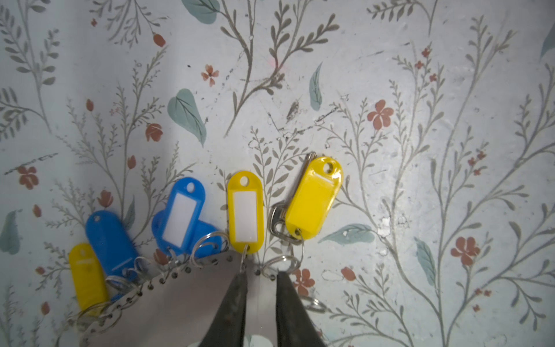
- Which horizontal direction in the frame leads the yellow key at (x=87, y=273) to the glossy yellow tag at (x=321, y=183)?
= right
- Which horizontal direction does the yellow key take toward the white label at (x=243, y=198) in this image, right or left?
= right
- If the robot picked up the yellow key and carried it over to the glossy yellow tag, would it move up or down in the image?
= up
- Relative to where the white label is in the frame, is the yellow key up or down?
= down
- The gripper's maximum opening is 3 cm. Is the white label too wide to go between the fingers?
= No.
